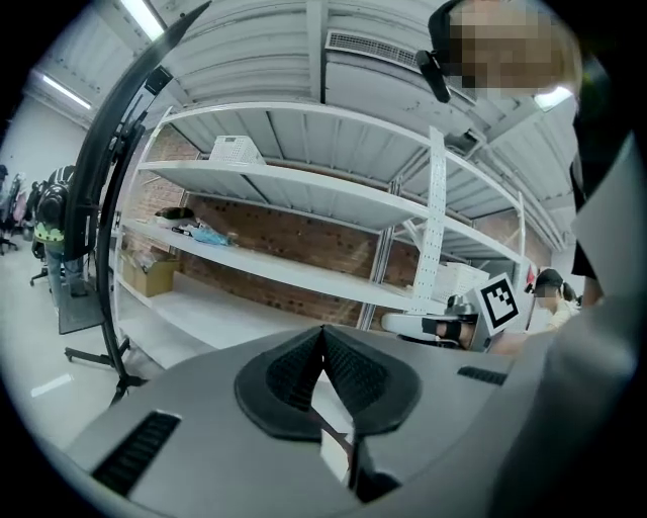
[request] Say the depth of the surface at column 287, row 258. (in feet) Answer in JSON.
[reply] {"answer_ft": 4.2}
[request] Say the depth of the surface at column 252, row 331. (in feet) Answer in JSON.
[reply] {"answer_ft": 2.6}
[request] Say the depth of the surface at column 205, row 313. (in feet) Answer in JSON.
[reply] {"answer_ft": 2.5}
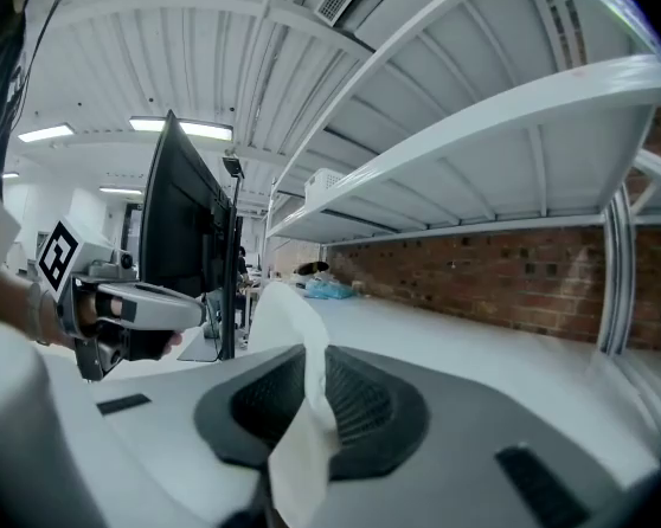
[request] Say the depth of the surface at column 166, row 233. (in feet) Answer in JSON.
[reply] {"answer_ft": 1.5}
[request] Say the depth of the surface at column 196, row 234. (in feet) Answer in JSON.
[reply] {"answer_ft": 2.3}
[request] Say the depth of the surface at column 225, row 118. (in feet) Answer in JSON.
[reply] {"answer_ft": 5.1}
